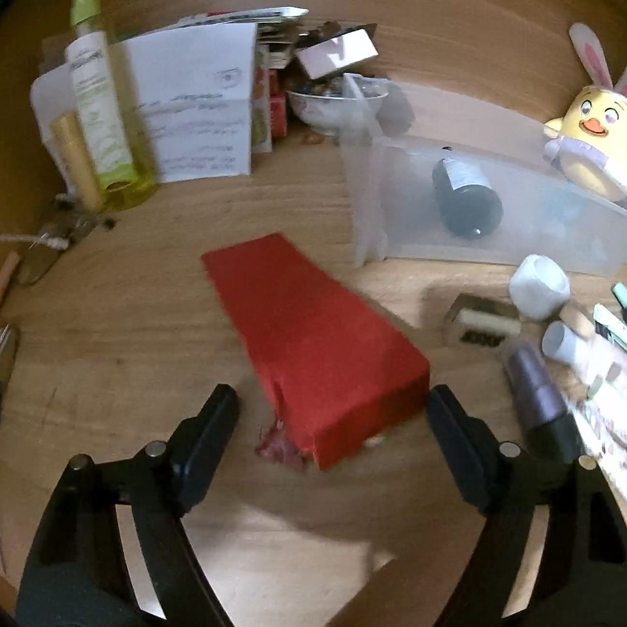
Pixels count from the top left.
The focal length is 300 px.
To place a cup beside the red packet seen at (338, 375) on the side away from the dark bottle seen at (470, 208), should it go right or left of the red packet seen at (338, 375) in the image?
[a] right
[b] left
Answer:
[b] left
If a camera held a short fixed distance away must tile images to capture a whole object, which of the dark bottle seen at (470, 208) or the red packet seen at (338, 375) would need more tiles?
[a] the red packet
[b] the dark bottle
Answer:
[a] the red packet
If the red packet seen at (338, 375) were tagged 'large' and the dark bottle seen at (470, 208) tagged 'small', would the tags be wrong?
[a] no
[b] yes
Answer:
[a] no
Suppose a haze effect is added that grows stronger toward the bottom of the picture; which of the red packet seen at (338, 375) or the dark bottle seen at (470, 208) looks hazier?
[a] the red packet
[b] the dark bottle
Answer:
[a] the red packet
